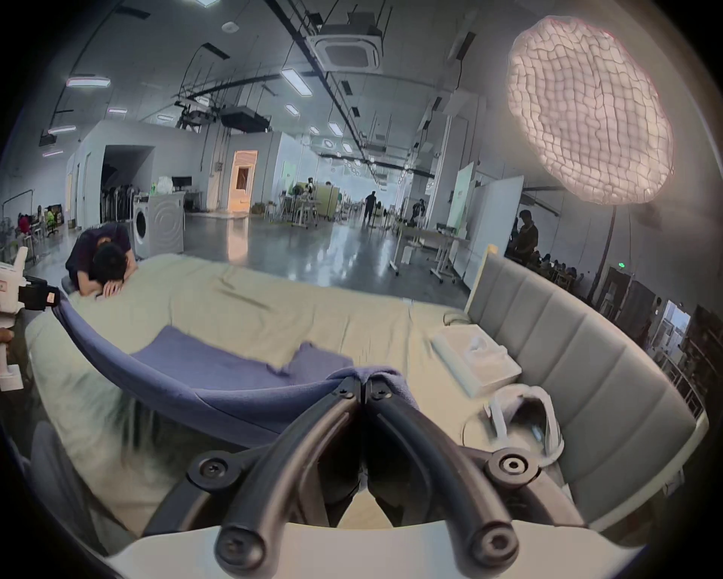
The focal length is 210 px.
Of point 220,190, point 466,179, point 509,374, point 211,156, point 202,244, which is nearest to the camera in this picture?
point 509,374

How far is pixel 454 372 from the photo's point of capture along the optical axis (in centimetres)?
61.0

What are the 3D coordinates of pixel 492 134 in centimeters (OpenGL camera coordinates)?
(396.5, 469.9, -456.6)

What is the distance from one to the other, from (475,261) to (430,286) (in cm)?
89.6

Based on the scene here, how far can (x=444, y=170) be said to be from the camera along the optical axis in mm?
5049

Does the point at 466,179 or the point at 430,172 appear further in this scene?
the point at 430,172

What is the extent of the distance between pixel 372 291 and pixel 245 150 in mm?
7277

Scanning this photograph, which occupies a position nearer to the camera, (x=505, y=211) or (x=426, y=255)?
(x=505, y=211)

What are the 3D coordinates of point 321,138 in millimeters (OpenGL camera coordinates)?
(-1451, 5556, -6557)

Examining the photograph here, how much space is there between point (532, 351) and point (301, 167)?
8.142m

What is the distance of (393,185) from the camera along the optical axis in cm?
663.7

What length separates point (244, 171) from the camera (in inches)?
248.32

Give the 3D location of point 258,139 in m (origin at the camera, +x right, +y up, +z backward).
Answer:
(-3.532, 5.179, -5.686)

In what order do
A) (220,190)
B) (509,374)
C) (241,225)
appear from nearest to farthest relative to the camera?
(509,374), (241,225), (220,190)

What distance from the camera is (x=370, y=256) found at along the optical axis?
3991 millimetres

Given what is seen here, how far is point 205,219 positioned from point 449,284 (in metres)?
6.260

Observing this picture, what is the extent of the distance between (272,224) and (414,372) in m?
5.647

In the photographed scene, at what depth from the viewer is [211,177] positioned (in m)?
5.574

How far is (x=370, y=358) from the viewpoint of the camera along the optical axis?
63.1cm

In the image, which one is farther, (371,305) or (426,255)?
(426,255)

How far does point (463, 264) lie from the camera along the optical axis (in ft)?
11.906

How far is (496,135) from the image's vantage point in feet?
14.982

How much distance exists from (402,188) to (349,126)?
2.900 m
